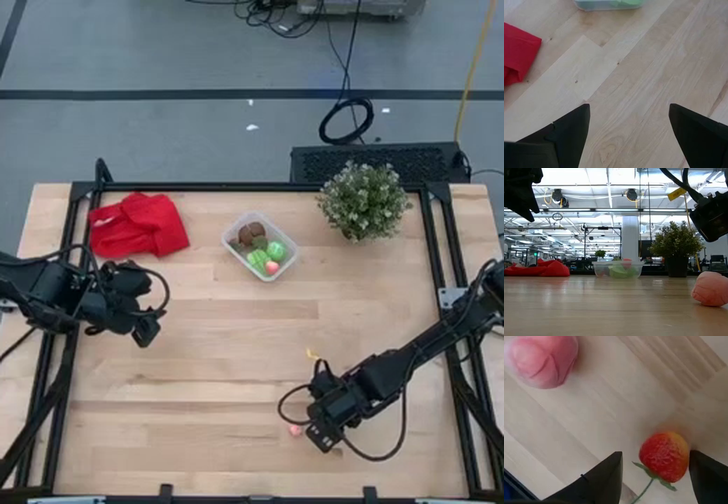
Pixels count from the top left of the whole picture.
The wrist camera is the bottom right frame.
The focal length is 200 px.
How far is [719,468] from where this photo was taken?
0.252 ft

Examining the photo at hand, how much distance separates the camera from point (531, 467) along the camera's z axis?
170 mm

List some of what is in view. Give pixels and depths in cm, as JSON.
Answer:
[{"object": "strawberry", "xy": [664, 456], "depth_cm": 9.2}]

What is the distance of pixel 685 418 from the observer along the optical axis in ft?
0.311

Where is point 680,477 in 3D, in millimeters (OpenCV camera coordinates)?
(32, 28, 93)

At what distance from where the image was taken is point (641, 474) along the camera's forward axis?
0.401 feet

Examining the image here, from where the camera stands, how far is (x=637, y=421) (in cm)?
10.8

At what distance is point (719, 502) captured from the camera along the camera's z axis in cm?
6.9

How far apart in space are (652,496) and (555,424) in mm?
79

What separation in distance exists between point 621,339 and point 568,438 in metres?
0.074

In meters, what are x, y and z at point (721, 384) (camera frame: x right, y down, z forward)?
(0.045, -0.015, 0.082)

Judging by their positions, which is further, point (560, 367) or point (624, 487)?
point (624, 487)

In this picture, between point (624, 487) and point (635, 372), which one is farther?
point (624, 487)

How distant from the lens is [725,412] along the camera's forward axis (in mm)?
86

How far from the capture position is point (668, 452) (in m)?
0.091

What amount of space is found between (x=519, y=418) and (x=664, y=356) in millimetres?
113

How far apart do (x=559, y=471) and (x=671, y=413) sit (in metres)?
0.101

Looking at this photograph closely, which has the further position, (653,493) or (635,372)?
(653,493)
